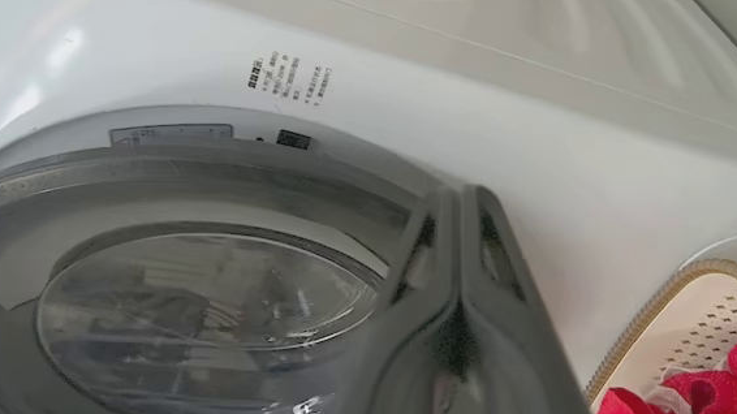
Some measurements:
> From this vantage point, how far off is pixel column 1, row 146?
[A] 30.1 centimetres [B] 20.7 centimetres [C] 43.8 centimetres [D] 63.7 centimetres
[C] 43.8 centimetres
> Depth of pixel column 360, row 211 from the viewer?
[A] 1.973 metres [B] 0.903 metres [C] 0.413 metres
[C] 0.413 metres
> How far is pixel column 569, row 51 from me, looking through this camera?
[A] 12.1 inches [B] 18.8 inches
[B] 18.8 inches
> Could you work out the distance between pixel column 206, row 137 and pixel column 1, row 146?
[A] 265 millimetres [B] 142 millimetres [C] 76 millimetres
[B] 142 millimetres
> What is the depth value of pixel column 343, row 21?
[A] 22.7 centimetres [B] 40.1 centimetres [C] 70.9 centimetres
[B] 40.1 centimetres
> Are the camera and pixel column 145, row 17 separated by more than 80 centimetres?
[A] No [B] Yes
[A] No
